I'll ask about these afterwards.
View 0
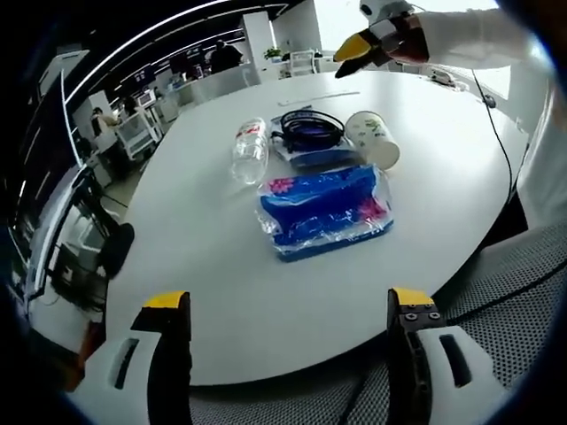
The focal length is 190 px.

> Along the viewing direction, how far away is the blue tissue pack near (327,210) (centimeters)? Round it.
19cm
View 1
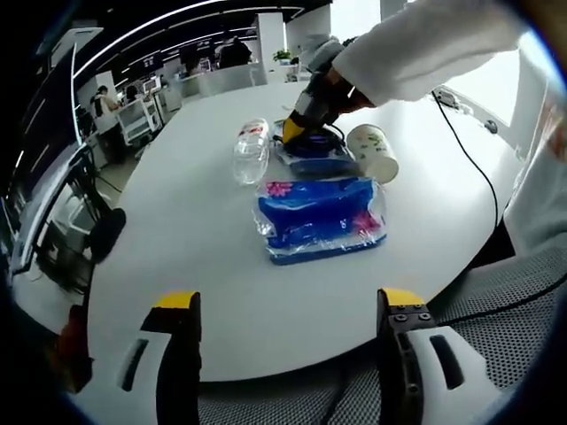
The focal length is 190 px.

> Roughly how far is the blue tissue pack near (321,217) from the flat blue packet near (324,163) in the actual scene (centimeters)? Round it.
10cm
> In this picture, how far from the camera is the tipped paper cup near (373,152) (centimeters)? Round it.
23cm
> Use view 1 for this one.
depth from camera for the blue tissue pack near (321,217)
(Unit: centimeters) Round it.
19cm
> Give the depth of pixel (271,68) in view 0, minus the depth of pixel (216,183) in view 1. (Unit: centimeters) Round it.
223cm
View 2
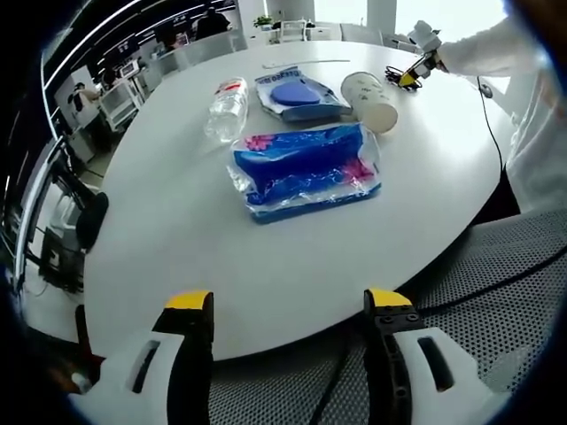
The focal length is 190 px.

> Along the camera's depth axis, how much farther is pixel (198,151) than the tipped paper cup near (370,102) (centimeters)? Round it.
5cm
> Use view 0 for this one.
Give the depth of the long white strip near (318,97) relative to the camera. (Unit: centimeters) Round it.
53cm
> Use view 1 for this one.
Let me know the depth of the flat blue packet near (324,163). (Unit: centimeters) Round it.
26cm
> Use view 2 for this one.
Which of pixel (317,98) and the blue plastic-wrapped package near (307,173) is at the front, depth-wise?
the blue plastic-wrapped package near (307,173)
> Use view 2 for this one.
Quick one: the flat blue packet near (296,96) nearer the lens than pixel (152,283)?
no
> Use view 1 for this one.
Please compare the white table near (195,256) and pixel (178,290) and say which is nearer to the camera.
pixel (178,290)
